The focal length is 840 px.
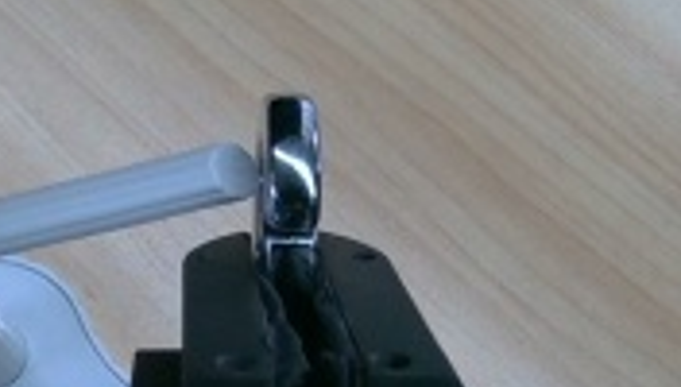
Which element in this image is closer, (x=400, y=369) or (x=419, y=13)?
(x=400, y=369)

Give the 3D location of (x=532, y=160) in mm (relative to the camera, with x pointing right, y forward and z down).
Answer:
(62, 293, -10)

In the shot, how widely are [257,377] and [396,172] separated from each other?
206 mm

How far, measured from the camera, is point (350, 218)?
0.274 meters

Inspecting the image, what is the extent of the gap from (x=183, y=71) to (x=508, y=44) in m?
0.112

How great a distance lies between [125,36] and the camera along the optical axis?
275mm

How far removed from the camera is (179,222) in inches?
10.29

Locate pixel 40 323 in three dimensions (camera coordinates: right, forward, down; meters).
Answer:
(-0.086, 0.230, 0.037)

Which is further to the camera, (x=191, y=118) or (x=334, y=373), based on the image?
(x=191, y=118)

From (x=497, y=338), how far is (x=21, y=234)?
0.194 meters

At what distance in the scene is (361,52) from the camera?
0.957 ft

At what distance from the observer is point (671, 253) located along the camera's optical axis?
29.4 cm

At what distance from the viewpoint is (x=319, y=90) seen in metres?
0.284

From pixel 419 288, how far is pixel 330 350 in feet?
0.608

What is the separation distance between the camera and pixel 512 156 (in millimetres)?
292

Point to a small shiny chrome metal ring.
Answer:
[288, 183]

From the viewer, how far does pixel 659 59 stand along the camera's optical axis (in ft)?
1.033

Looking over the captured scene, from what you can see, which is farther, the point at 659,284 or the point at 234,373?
the point at 659,284
